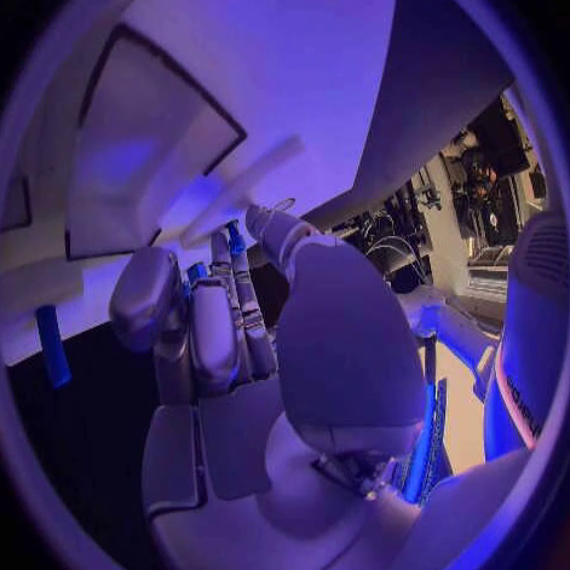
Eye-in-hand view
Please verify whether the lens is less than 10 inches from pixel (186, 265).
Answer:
Yes
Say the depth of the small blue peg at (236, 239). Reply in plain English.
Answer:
I'd say 4.9 inches.
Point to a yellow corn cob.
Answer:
I can't answer that: there isn't a yellow corn cob in the photo.
